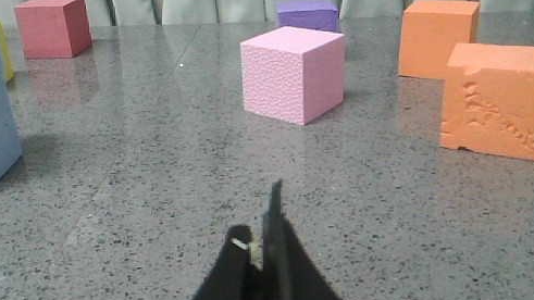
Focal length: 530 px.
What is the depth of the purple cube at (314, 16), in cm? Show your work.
Actual size ≈ 5.9 cm
Edge pixels: (277, 16), (337, 16)
Size in the image = 337 - 277 = 60 px
Distance = focal length * actual size / size in the image = 530 * 5.9 / 60 = 52.1 cm
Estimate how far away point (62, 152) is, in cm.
39.3
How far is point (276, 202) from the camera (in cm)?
12.7
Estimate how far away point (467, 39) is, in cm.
47.3
